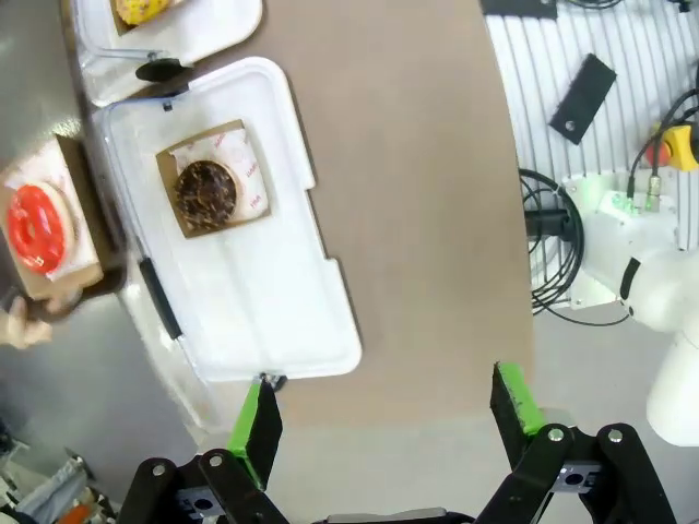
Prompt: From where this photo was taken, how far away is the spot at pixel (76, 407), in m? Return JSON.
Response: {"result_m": 2.359}

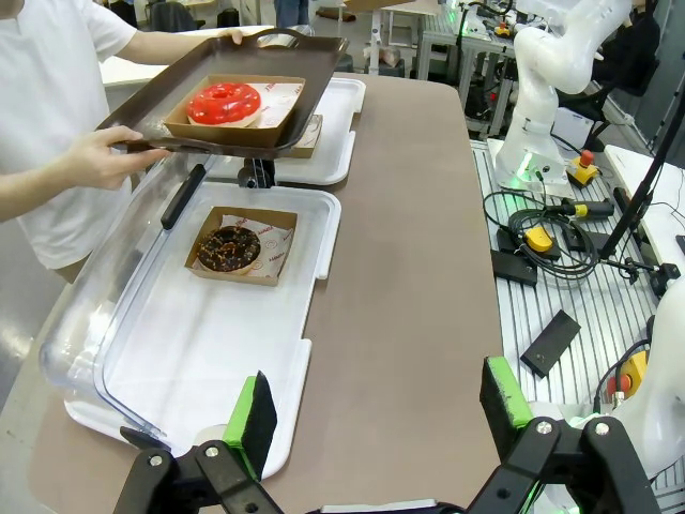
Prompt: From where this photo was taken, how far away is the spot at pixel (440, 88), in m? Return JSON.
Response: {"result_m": 1.004}

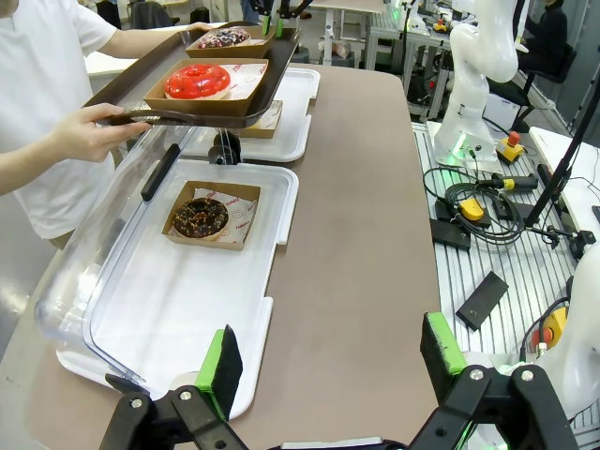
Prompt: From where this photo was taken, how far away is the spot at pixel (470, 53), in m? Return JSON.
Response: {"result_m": 0.748}

